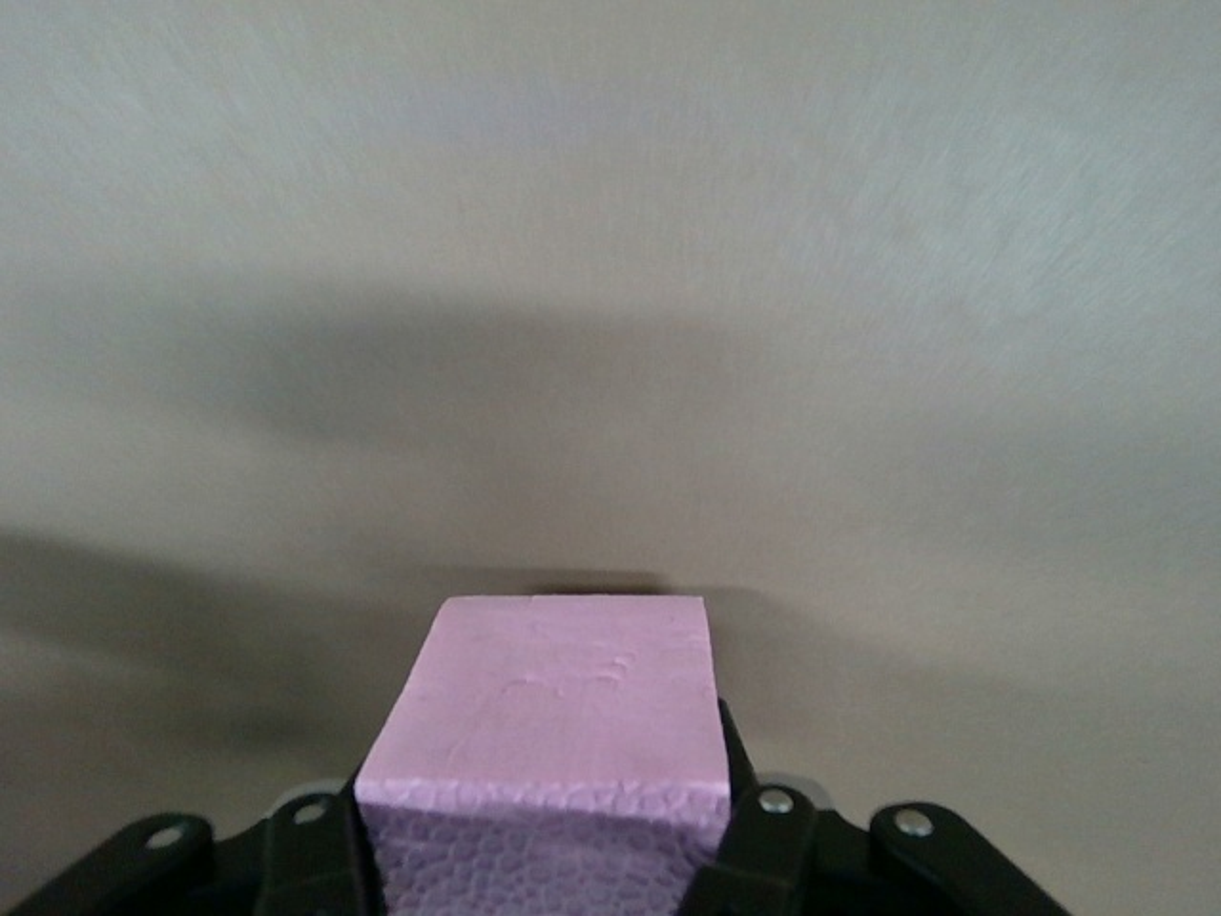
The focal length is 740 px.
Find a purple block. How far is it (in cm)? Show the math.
Position in the image: (544, 773)
Edges: (369, 755), (724, 755)
Size in pixels = 724 - 369 = 355 px
Actual size ≈ 5.6 cm
Distance from the camera = focal length · actual size / size in pixels = 740 · 5.6 / 355 = 11.7 cm
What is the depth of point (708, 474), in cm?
17.8
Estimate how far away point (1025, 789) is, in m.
0.187
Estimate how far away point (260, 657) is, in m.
0.205
